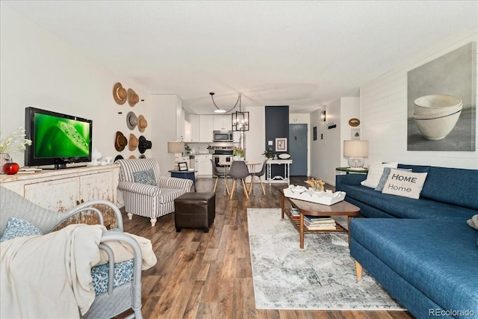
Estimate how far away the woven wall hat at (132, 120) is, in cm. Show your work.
Opposite edges: (131, 111), (131, 130)
Real size ≈ 40.4 cm
Apparent size = 130 - 111 = 19 px
Focal length ≈ 230 px
Depth = focal length · real size / apparent size = 230 · 40.4 / 19 = 489.1 cm
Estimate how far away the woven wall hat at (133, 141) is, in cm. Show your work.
Opposite edges: (133, 134), (131, 151)
Real size ≈ 37.8 cm
Apparent size = √((133 - 131)² + (151 - 134)²) = 17 px
Depth = focal length · real size / apparent size = 230 · 37.8 / 17 = 511.4 cm
